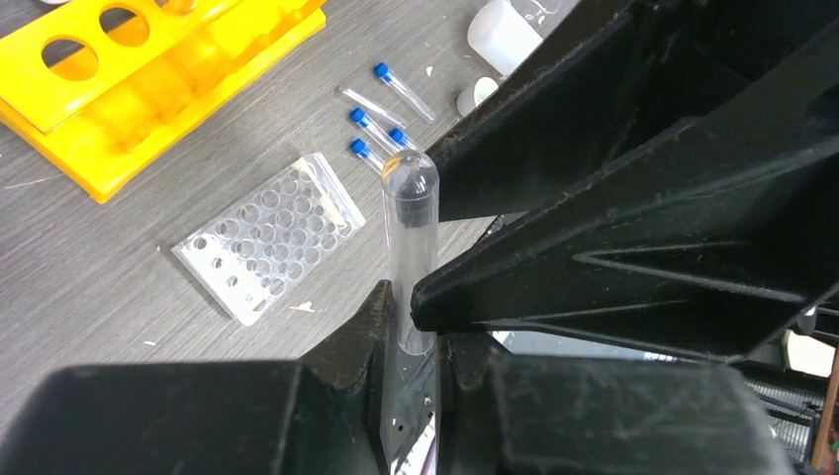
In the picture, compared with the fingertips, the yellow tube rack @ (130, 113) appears higher.
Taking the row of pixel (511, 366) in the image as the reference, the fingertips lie above it.
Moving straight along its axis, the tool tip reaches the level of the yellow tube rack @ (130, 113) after 16.8 centimetres.
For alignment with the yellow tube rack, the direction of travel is left.
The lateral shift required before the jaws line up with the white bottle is 9.4 centimetres right.
